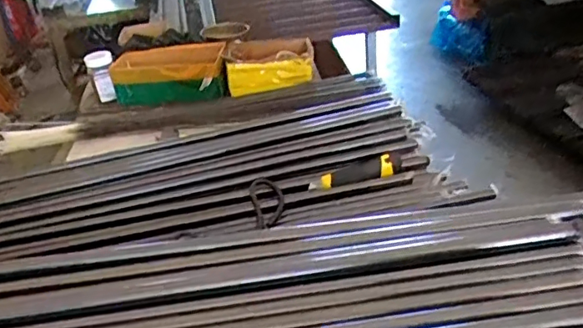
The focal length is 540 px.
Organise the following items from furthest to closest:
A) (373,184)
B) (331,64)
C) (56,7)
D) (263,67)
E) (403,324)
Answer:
(56,7)
(331,64)
(263,67)
(373,184)
(403,324)

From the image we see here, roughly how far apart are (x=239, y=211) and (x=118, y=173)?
0.808ft

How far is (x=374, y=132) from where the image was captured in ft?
3.152

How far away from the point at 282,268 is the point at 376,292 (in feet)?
0.390

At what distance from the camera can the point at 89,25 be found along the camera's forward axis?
244.8 cm

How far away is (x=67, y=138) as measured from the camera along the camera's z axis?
1137 mm

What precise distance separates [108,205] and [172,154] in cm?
13.7

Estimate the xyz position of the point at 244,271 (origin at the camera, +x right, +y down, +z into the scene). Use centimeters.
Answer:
(-5.8, 13.5, 67.7)

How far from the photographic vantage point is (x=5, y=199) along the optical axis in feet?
3.011

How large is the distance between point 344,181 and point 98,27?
1972 mm

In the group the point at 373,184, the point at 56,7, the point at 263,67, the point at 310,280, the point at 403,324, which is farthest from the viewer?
the point at 56,7

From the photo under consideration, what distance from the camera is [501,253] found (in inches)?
25.41

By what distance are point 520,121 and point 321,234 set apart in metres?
1.910

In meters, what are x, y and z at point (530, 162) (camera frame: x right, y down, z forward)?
(0.843, -0.006, 1.906)

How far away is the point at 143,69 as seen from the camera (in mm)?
1258

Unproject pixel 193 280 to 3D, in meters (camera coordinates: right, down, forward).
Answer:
(-0.123, 0.146, 0.683)

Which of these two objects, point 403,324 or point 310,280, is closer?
point 403,324

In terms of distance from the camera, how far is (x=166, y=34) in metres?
1.382

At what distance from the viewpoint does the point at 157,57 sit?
1.305 metres

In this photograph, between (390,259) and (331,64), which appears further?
(331,64)

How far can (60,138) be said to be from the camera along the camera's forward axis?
113.4 centimetres

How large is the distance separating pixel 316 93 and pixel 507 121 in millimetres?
1471

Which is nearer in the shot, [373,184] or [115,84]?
[373,184]
